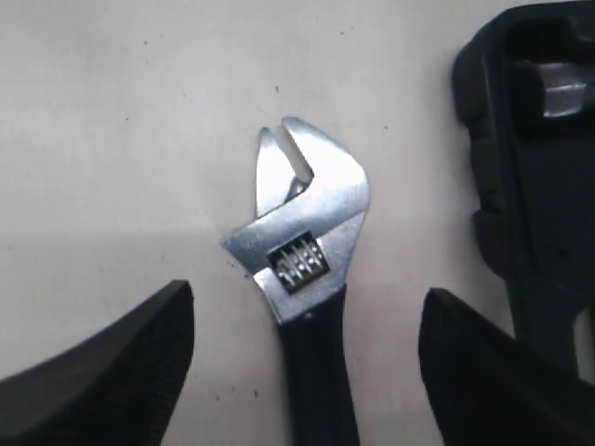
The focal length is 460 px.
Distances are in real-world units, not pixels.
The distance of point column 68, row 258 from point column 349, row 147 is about 10 cm.
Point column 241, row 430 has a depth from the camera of 15 cm.
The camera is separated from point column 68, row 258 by 15 cm.
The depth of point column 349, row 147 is 16 cm.
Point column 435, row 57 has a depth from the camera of 16 cm.
